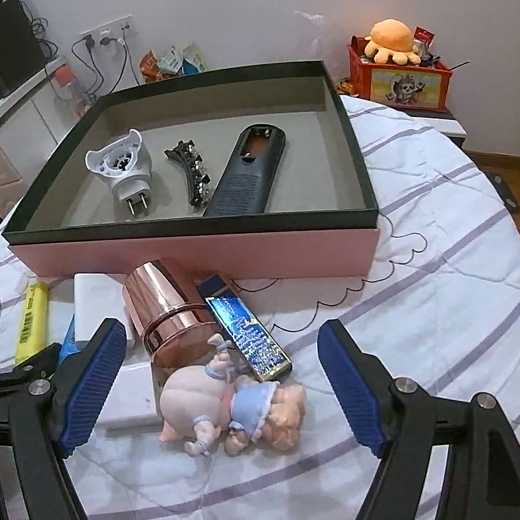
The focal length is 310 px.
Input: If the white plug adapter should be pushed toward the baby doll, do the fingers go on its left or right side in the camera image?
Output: Left.
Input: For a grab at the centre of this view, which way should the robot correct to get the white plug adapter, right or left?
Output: Left.
